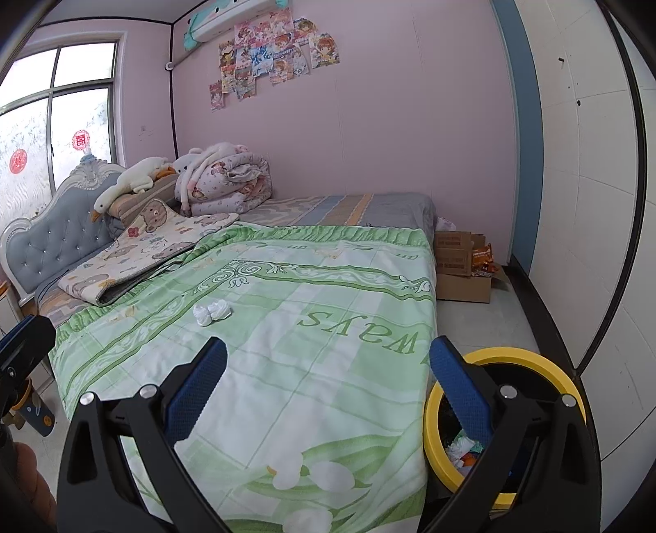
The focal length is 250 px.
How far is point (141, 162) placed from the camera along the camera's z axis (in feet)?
4.714

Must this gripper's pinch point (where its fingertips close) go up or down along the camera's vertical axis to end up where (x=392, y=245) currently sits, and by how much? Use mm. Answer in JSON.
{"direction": "up", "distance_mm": 101}

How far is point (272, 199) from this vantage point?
193.4cm

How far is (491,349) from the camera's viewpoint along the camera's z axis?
34.4 cm

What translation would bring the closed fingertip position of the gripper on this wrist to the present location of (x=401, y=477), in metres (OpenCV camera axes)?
(0.077, 0.194, 0.065)

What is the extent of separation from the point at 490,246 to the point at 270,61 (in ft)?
6.870

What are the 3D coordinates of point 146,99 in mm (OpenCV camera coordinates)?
(-1821, -1648, 1564)

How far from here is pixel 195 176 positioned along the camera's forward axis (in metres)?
1.441

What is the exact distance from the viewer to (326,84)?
1425 mm

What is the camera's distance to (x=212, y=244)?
0.989 m

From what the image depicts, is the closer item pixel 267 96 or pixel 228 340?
pixel 228 340

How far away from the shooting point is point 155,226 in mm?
1381

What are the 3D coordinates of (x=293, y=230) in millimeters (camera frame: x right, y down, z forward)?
(-152, -148, 1032)

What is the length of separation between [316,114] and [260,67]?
0.675 meters

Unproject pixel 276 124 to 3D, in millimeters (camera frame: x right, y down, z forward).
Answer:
(-406, -1089, 1681)

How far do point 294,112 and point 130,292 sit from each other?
1.594 metres

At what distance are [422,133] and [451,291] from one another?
1.013 m

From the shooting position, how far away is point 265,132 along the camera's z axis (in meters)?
1.742

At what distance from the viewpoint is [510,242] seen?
1.448 meters

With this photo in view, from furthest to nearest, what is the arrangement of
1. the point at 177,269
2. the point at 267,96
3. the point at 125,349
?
the point at 267,96, the point at 177,269, the point at 125,349

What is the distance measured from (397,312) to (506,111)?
1.580m

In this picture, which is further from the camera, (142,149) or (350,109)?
(142,149)

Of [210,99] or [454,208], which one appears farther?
[210,99]

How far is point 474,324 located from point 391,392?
3.593ft

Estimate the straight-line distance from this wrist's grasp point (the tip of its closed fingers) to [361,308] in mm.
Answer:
374

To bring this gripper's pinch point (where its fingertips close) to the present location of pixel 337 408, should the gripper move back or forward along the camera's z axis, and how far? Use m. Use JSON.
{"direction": "forward", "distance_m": 0.159}

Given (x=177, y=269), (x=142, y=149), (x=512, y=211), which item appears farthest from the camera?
(x=142, y=149)
